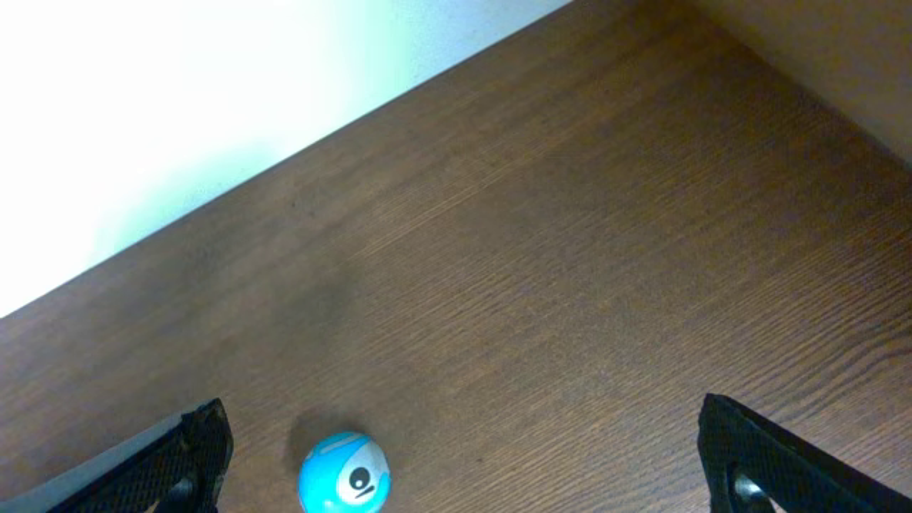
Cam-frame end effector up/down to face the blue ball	down
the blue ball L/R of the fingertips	left
